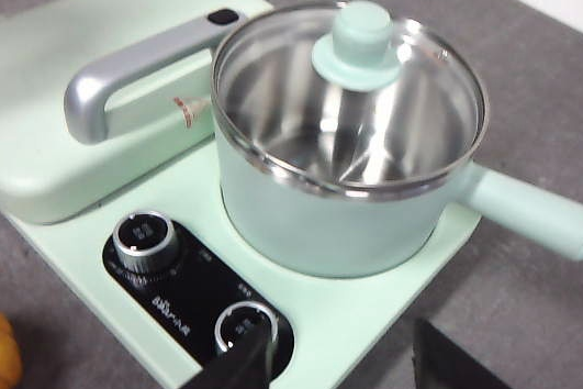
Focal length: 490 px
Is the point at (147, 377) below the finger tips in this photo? Yes.
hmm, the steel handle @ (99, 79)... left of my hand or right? Left.
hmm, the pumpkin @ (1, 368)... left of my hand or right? Left.
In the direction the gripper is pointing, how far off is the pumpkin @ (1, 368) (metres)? 0.115 metres.
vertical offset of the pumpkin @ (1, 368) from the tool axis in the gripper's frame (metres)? Down: 0.100 metres.
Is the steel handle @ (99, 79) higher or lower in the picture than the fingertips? Higher.
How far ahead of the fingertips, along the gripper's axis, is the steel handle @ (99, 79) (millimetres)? 190 millimetres.
